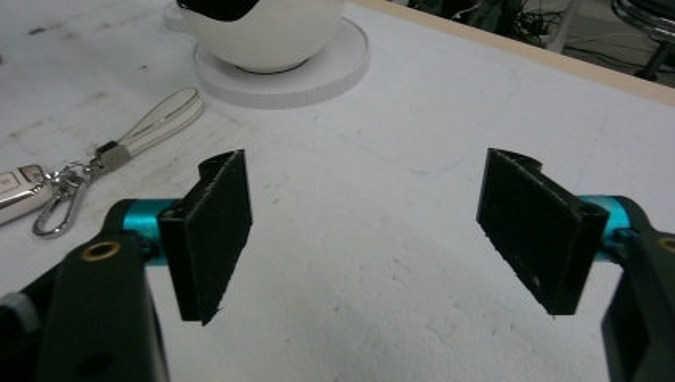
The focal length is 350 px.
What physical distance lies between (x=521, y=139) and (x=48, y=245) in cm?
32.2

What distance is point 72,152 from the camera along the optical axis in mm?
256

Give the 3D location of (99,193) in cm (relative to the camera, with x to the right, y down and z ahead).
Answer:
(-15.8, 0.2, 22.9)

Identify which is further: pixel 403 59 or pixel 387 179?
pixel 403 59

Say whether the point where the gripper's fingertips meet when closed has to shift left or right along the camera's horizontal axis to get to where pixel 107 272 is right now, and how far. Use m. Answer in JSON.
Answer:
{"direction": "left", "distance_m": 0.051}

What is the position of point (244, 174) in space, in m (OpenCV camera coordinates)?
(-0.031, -0.005, 0.118)

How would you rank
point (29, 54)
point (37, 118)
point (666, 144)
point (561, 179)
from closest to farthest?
point (561, 179), point (666, 144), point (37, 118), point (29, 54)

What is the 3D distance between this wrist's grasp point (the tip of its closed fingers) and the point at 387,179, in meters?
0.125

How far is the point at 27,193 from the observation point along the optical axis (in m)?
0.211

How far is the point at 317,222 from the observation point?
8.35 inches

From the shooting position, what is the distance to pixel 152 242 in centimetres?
8.0

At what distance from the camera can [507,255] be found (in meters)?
0.097

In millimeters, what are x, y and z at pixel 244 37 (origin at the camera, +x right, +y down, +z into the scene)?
(-67, -111, 250)

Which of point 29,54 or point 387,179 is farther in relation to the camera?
point 29,54

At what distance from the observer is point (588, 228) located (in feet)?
0.236

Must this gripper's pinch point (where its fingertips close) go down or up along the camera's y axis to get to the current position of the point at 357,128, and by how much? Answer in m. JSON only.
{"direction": "up", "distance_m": 0.055}

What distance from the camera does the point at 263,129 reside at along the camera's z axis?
0.270 m

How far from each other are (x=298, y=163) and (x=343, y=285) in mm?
97

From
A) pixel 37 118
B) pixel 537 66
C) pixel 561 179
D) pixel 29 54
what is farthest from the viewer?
pixel 29 54

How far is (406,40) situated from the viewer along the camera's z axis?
0.361 meters

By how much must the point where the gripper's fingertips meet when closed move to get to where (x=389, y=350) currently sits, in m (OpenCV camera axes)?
(0.016, 0.069, 0.050)

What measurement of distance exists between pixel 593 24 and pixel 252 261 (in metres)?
2.276

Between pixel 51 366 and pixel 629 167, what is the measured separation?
311 millimetres

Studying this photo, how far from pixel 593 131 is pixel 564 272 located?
9.70 inches

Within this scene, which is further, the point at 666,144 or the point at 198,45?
the point at 198,45

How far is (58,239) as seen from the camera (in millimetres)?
206

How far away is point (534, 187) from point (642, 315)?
0.112 feet
